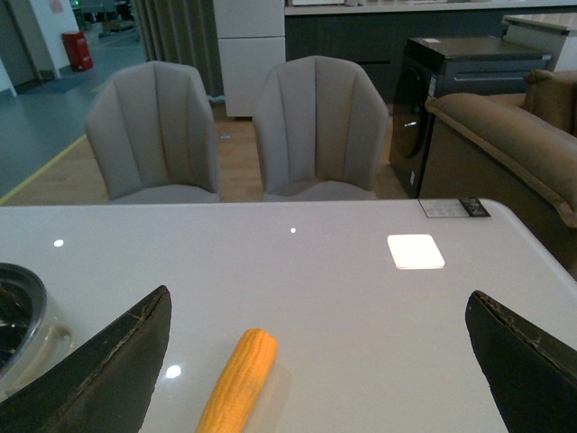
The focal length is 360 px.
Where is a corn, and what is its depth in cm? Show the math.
Location: (239, 383)
Edge pixels: (219, 376), (259, 395)
Size in pixels = √((259 − 219)² + (395 − 376)²) = 44 px
Physical size ≈ 4.9 cm
Depth = focal length × physical size / size in pixels = 360 × 4.9 / 44 = 40.1 cm
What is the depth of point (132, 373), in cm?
7.9
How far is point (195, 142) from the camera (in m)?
1.253
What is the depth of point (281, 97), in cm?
120.8
